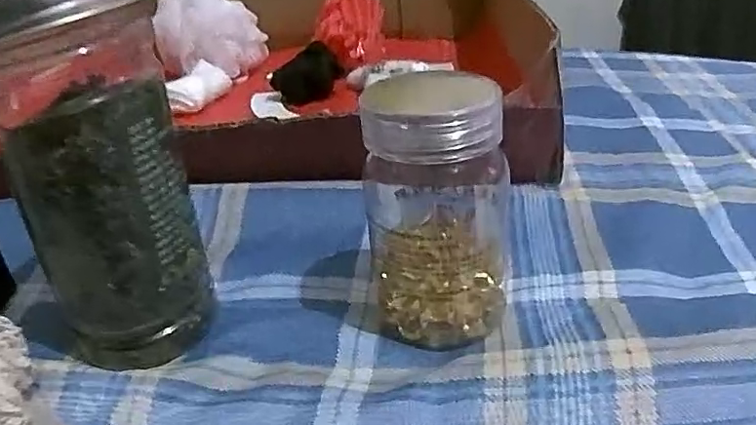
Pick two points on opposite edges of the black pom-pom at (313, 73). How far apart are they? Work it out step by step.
Actual size: about 4.4 cm
Edges: (282, 99), (335, 56)
Size in pixels = sqrt((335 - 282)^2 + (99 - 56)^2) = 68 px
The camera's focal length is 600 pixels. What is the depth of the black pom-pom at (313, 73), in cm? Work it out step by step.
Depth = focal length * actual size / size in pixels = 600 * 4.4 / 68 = 38.8 cm
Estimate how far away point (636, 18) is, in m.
1.18
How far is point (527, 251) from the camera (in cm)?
23.0
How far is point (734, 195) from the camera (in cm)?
25.8
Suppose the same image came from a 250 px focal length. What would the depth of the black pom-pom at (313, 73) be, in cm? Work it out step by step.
Depth = focal length * actual size / size in pixels = 250 * 4.4 / 68 = 16.2 cm
